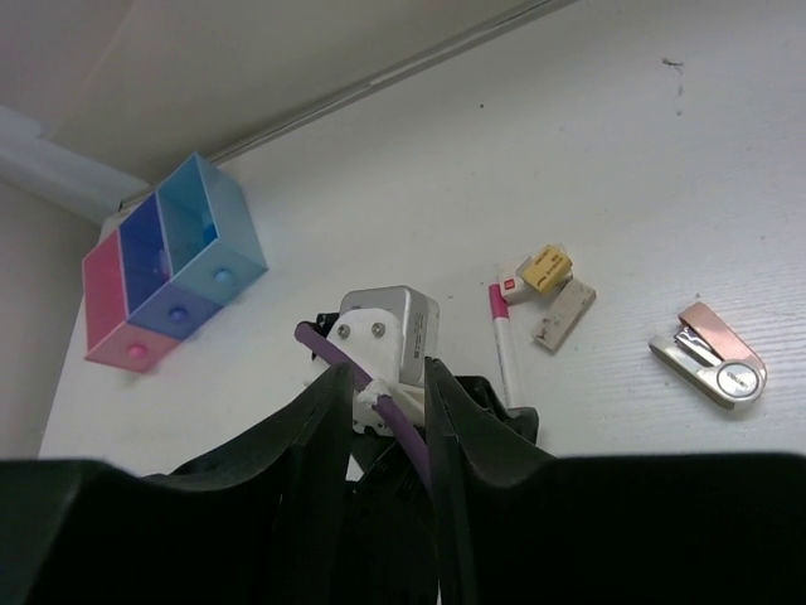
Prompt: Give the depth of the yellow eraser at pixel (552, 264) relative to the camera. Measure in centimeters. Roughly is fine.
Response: 36 centimeters.

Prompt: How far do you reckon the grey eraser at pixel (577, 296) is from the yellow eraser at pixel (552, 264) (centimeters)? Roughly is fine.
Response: 3 centimeters.

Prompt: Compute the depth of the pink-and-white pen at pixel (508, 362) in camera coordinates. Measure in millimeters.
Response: 379 millimeters.

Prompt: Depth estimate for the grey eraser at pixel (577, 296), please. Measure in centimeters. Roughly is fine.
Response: 36 centimeters.

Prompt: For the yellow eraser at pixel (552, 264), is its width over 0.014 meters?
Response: Yes.

